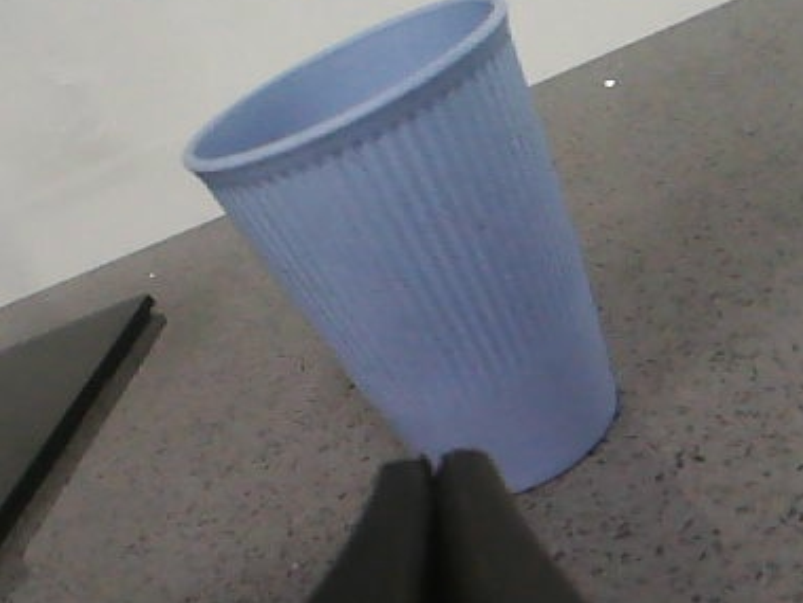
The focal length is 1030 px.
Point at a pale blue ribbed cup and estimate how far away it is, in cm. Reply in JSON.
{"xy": [383, 172], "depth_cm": 21.0}
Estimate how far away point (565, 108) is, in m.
0.493
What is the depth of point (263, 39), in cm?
55.5
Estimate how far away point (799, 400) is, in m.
0.241
